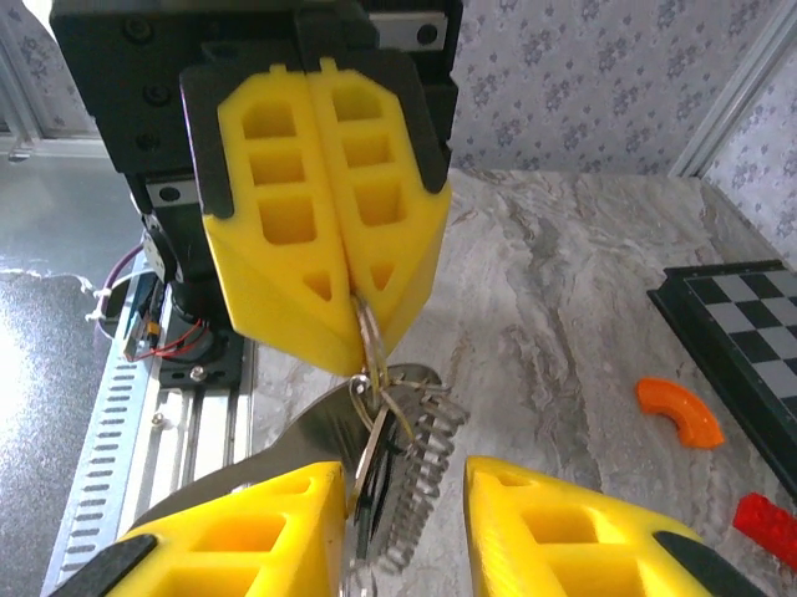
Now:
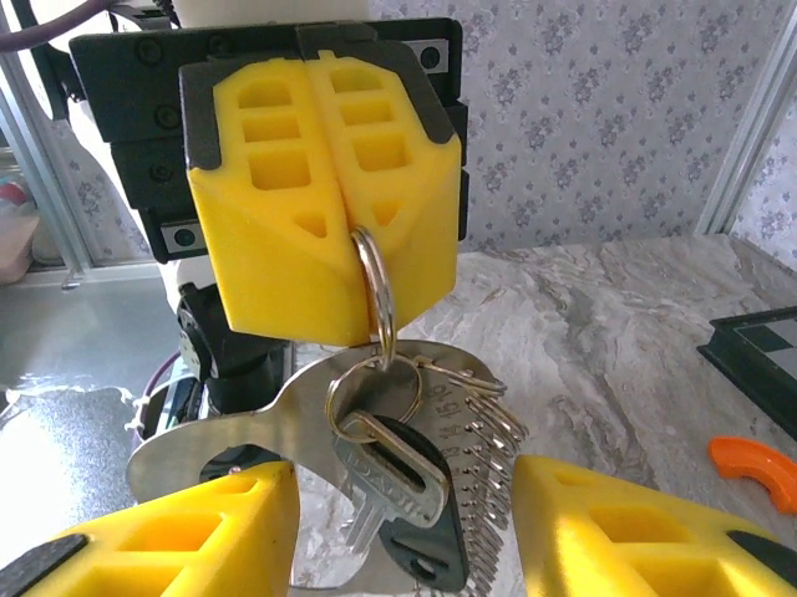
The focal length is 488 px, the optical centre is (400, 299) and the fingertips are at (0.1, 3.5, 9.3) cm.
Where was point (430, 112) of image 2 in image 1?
[426, 151]
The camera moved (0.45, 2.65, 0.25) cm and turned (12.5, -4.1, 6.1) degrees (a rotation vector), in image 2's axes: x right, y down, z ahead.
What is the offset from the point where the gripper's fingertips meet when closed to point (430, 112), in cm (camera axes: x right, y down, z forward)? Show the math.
Match in image 1: (426, 151)
Lens distortion: small
Without the rotation = (426, 151) rotated by (-12.5, 4.1, -6.1) degrees = (450, 257)
Disparity in y = 257 − 112 = 145 px
Pixels from centre = 257 − 299 = -42 px
Depth = (focal length × move down − pixels from centre × move ahead) ÷ disparity = (488 × 2.65 − (-42) × 0.25) ÷ 145 = (1293.2 − (-10.5)) ÷ 145 = 1303.7 ÷ 145 = 9.0 cm
Right of the camera = (x − centre x) × depth ÷ focal length = (430 − 400) × 9.0 ÷ 488 = 0.6 cm
Down from the camera = (y − centre y) × depth ÷ focal length = (112 − 299) × 9.0 ÷ 488 = -3.4 cm
From the fingertips = (right, down, depth) − fingertips = (0.6, -3.4, 9.0) − (0.1, 3.5, 9.3) = (0.5, -6.9, -0.3) cm
Between the fingers? no
